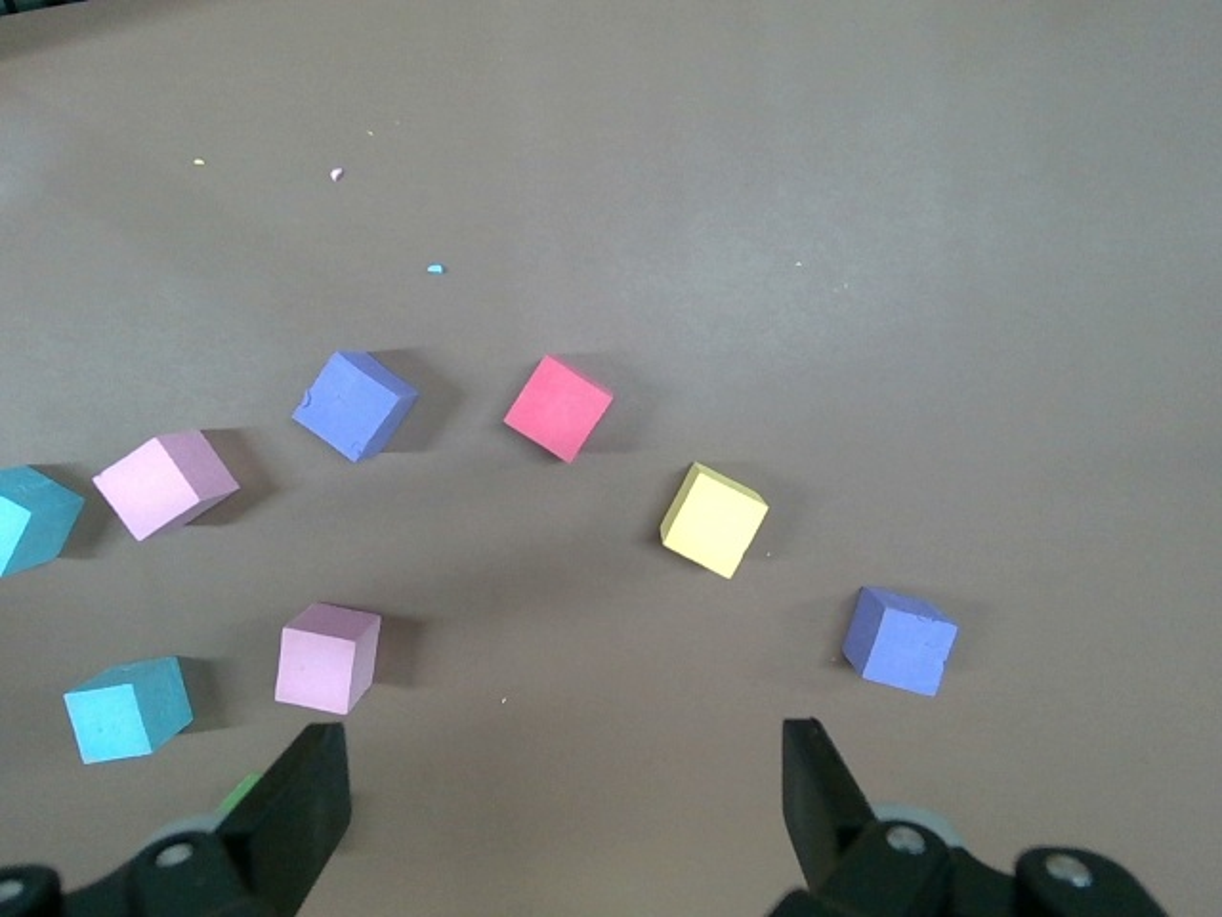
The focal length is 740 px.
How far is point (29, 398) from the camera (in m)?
0.620
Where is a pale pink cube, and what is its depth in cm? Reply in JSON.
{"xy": [329, 644], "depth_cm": 57.6}
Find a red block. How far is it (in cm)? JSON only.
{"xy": [562, 405], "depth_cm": 54.5}
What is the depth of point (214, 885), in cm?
9.6
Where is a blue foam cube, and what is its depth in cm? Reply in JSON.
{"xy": [358, 402], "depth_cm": 55.1}
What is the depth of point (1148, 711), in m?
0.622
